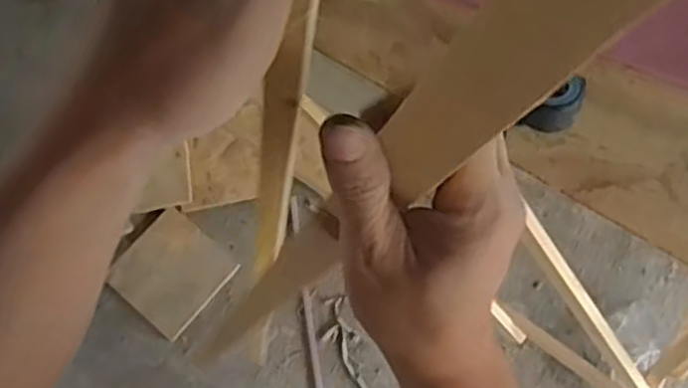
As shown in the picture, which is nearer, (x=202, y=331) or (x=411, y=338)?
(x=411, y=338)

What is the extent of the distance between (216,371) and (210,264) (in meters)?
0.23

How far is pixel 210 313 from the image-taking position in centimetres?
147.9

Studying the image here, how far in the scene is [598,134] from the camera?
2.203 feet

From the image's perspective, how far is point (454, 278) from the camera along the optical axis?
10.26 inches

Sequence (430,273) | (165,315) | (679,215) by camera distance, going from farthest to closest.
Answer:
(165,315)
(679,215)
(430,273)

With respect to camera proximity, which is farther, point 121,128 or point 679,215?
point 679,215

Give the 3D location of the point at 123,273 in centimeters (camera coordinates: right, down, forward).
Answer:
(-49.1, 17.6, 151.6)

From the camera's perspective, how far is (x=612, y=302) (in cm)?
143.2

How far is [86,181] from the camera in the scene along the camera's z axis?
218 millimetres

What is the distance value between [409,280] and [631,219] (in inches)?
17.81

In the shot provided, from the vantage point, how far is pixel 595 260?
1469 mm

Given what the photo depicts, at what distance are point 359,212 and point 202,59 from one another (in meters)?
0.09

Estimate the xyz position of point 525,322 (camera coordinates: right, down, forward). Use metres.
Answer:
(0.365, 0.259, 1.369)

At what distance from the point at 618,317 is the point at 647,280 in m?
0.10

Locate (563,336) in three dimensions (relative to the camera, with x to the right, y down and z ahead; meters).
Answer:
(0.459, 0.298, 1.421)

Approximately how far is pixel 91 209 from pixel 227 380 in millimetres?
1272

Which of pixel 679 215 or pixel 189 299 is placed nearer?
pixel 679 215

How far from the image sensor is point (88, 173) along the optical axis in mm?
215

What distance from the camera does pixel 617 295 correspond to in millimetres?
1430

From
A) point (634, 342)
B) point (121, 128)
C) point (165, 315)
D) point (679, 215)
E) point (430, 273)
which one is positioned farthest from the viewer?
point (165, 315)

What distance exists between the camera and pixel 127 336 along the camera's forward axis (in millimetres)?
1484

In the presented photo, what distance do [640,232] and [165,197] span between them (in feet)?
3.71
